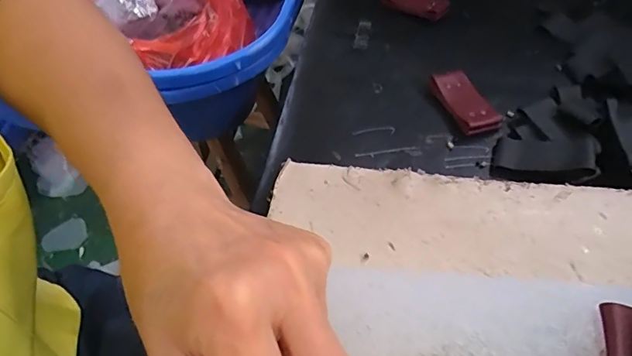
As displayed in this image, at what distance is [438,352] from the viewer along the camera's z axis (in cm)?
19.8

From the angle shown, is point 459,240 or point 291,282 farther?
point 459,240

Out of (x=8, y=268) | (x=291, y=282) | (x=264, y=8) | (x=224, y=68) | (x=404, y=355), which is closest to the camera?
(x=291, y=282)

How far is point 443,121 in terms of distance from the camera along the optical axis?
349mm

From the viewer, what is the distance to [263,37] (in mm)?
450

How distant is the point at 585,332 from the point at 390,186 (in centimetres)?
12.6

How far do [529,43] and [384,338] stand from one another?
0.353 metres

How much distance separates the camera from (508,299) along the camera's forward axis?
0.705 feet

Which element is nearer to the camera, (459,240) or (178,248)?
(178,248)

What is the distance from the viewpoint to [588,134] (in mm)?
319

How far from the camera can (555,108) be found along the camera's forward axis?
33.6 cm

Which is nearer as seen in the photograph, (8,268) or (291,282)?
(291,282)

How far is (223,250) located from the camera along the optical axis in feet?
0.528

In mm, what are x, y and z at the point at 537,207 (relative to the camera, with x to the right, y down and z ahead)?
(131, 17, 271)

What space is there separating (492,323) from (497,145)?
0.162m

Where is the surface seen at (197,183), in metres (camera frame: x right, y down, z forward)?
(-0.053, 0.003, 0.204)

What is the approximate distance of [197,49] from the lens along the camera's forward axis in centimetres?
50.2

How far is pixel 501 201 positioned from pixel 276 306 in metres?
0.178

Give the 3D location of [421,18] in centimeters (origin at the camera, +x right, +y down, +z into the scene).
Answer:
(10.1, -15.3, 43.9)

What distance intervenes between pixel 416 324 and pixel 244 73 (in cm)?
32.8

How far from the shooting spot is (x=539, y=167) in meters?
0.309

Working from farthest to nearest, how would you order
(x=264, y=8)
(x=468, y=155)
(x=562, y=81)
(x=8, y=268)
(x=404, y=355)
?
1. (x=264, y=8)
2. (x=562, y=81)
3. (x=468, y=155)
4. (x=8, y=268)
5. (x=404, y=355)

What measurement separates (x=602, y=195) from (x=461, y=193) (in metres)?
0.084
